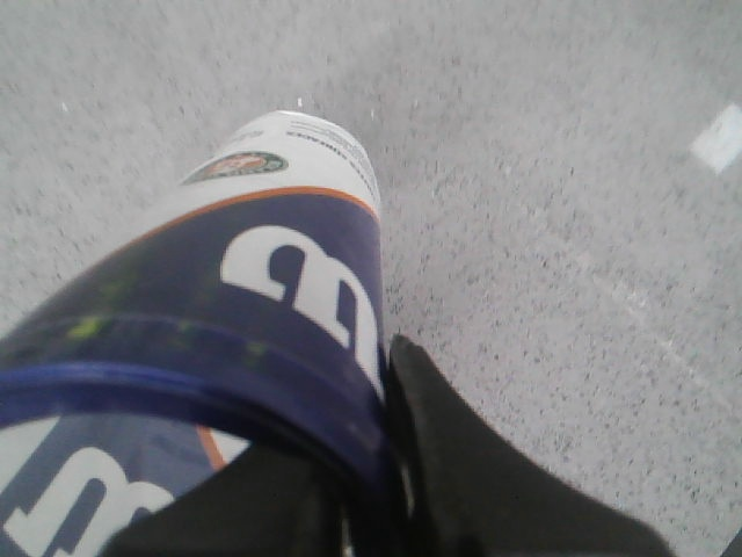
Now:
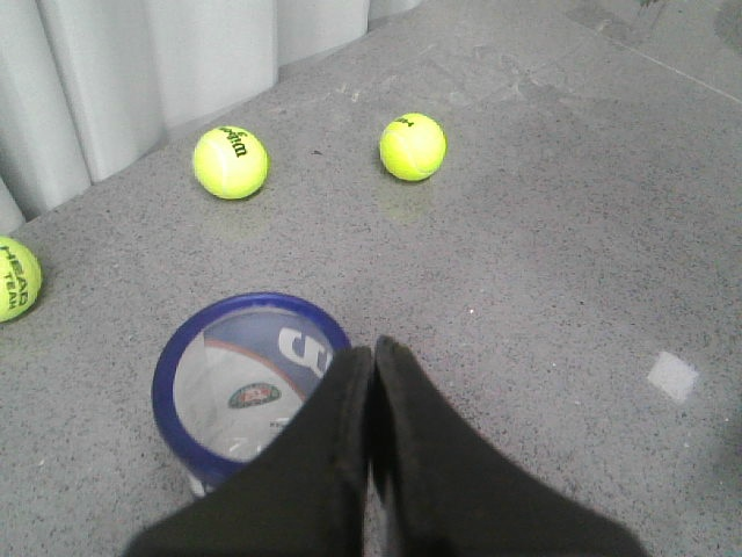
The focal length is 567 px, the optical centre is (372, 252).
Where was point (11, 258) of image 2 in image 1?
out of view
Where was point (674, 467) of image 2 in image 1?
out of view
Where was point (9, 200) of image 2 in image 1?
out of view
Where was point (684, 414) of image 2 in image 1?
out of view
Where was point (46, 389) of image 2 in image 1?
[60, 20]
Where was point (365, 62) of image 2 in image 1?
out of view
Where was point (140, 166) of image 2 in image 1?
out of view
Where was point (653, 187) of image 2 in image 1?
out of view
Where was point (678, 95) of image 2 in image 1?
out of view
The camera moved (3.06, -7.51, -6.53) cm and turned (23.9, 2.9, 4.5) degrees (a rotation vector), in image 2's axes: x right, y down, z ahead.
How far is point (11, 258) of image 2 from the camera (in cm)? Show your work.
Same point in image 1: out of view, so can't triangulate
Estimated depth: about 41.8 cm
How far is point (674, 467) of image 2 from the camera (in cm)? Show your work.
Same point in image 1: out of view, so can't triangulate
Estimated depth: about 43.5 cm
